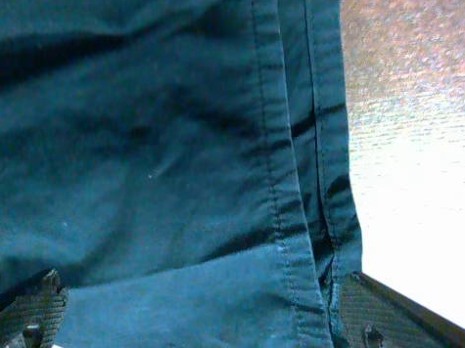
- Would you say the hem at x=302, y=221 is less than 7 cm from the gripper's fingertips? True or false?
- False
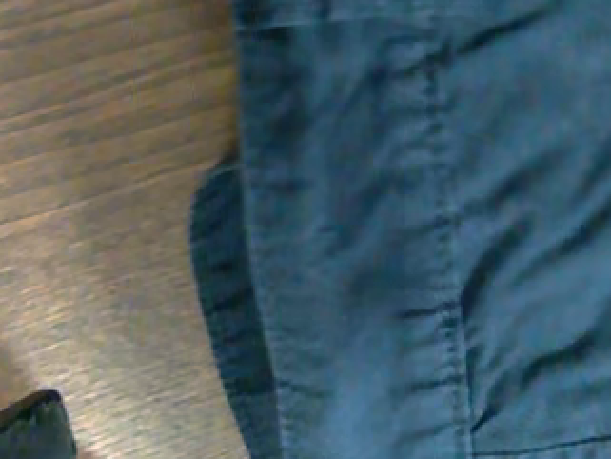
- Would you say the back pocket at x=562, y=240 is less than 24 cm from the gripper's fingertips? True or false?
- True
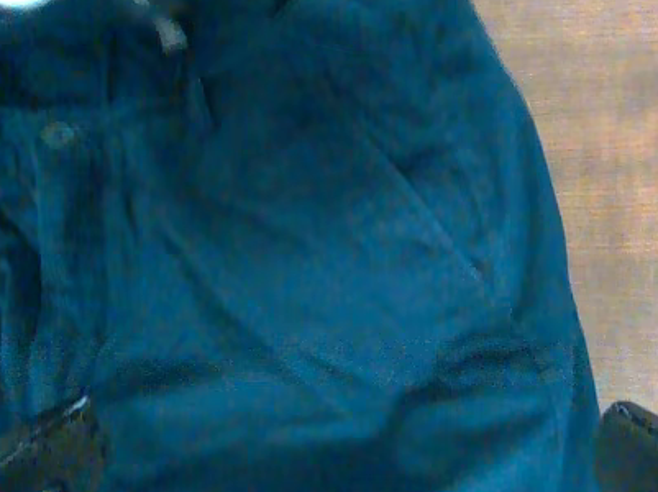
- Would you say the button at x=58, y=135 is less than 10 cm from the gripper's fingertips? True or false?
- False
